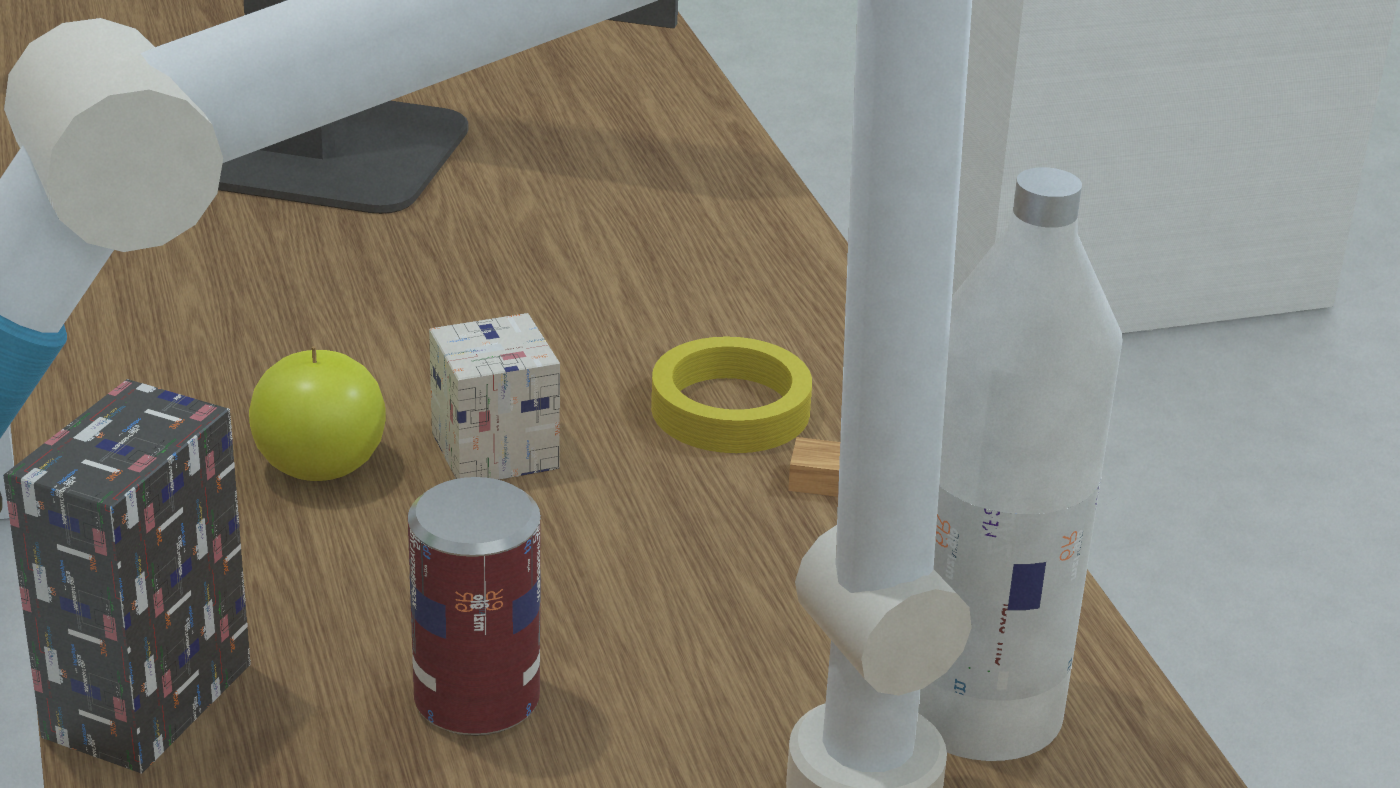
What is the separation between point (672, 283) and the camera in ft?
5.29

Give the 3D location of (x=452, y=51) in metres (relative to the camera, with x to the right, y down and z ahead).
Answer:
(-0.088, -0.122, 0.828)

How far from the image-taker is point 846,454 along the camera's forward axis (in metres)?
1.05

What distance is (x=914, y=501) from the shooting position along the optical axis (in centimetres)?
105.1

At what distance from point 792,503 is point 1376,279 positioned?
2102 millimetres

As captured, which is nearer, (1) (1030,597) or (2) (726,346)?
(1) (1030,597)

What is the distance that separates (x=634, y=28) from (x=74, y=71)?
4.043ft

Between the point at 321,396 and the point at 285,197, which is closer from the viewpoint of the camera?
the point at 321,396

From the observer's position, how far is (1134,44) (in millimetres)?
2879

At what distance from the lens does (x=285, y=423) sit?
134.7cm

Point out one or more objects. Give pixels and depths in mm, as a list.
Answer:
- bottle [1021, 472]: 1104 mm

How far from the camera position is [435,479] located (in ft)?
4.59

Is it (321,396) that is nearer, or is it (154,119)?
(154,119)

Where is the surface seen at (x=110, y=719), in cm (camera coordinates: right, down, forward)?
(-29.3, 16.2, 115.4)

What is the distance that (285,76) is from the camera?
0.80 metres

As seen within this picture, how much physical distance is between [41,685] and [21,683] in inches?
51.75

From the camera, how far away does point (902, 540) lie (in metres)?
1.06

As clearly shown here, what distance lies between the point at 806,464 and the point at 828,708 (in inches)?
11.00
